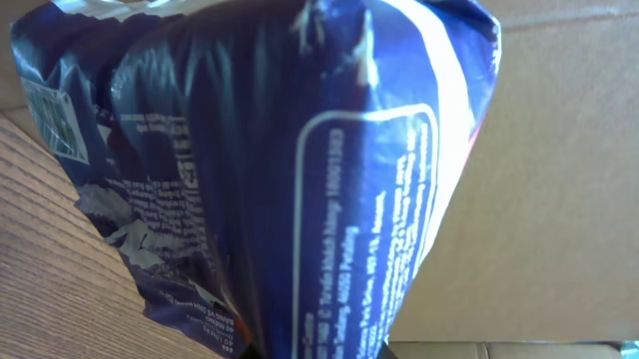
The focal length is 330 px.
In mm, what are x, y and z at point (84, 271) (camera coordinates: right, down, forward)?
(-189, 76, 261)

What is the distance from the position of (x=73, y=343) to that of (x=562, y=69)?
1.304 ft

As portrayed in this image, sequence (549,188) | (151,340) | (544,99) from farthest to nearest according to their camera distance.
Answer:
(151,340)
(549,188)
(544,99)

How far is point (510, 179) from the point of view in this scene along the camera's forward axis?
281 millimetres

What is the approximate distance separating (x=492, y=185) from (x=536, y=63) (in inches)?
4.74

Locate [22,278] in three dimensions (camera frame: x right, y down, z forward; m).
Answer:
(-0.198, 0.068, 0.217)

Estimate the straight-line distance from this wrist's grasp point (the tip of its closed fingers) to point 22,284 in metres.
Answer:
0.235

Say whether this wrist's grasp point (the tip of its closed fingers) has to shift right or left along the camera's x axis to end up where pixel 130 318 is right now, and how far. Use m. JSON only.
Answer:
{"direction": "left", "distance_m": 0.175}

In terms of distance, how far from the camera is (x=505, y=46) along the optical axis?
19.3 cm

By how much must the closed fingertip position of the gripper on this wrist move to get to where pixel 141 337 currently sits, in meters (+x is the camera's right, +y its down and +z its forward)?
(-0.171, 0.121, 0.218)

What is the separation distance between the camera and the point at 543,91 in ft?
0.707

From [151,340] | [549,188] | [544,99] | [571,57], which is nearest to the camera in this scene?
[571,57]

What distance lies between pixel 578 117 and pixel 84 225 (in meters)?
0.390

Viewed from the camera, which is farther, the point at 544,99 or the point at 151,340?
the point at 151,340

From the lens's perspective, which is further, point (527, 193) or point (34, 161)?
point (527, 193)

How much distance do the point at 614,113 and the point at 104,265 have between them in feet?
1.366

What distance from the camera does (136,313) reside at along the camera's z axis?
31.1cm

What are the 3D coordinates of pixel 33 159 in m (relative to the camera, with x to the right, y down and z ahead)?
(-0.205, -0.014, 0.232)

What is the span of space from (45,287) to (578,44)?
1.269 feet

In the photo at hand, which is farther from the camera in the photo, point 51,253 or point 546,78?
point 51,253

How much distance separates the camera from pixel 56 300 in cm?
23.7

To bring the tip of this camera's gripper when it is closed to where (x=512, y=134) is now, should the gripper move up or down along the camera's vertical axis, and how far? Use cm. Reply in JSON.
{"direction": "up", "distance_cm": 6.8}

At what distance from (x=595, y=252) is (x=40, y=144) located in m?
0.534

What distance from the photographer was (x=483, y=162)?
26.8cm

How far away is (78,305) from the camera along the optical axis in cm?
25.3

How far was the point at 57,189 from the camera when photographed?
0.247 meters

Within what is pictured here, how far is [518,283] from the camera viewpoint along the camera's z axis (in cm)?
41.9
